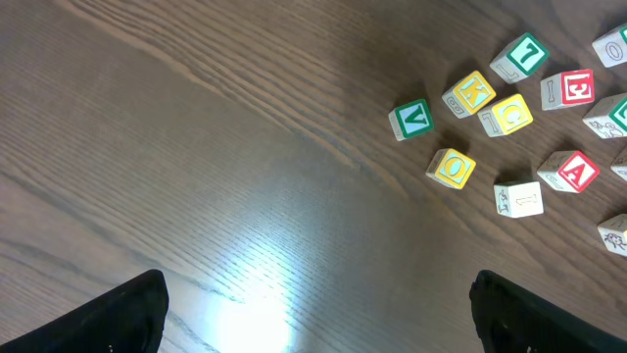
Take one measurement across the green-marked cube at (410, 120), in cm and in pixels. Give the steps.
Real span ≈ 3.0 cm
Opposite edges: (405, 105), (416, 135)
Span in pixels = √((416 - 405)² + (135 - 105)²) = 32 px
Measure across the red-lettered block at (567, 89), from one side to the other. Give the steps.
Real span ≈ 3.1 cm
Opposite edges: (565, 73), (570, 106)
Span in pixels = √((570 - 565)² + (106 - 73)²) = 33 px
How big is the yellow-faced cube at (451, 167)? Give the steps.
Real span ≈ 3.7 cm
Opposite edges: (433, 158), (468, 177)
Span in pixels = √((468 - 433)² + (177 - 158)²) = 40 px
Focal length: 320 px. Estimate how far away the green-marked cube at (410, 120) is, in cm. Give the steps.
Distance from the camera = focal length · real span / span in pixels = 320 · 3.0 / 32 = 30.0 cm
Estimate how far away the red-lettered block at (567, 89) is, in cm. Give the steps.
Distance from the camera = focal length · real span / span in pixels = 320 · 3.1 / 33 = 30.1 cm
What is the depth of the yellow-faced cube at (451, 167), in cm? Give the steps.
Distance from the camera = focal length · real span / span in pixels = 320 · 3.7 / 40 = 29.6 cm
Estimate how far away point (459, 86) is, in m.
0.294
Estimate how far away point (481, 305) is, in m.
0.088
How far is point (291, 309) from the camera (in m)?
0.338
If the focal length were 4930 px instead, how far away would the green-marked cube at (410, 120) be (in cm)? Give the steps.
Distance from the camera = focal length · real span / span in pixels = 4930 · 3.0 / 32 = 462.2 cm
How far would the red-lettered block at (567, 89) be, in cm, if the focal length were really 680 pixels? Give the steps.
Distance from the camera = focal length · real span / span in pixels = 680 · 3.1 / 33 = 63.9 cm
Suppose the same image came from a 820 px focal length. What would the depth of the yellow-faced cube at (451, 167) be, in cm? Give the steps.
Distance from the camera = focal length · real span / span in pixels = 820 · 3.7 / 40 = 75.8 cm
